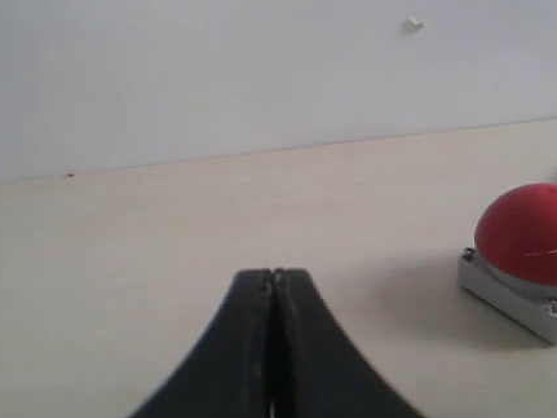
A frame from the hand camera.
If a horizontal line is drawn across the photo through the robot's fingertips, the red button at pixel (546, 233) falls above it.
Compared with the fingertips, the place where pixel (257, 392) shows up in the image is lower.
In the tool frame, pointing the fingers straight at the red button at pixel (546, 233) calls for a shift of 6.7 inches to the right and 4.7 inches down.
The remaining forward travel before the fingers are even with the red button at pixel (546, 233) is 10.1 inches.
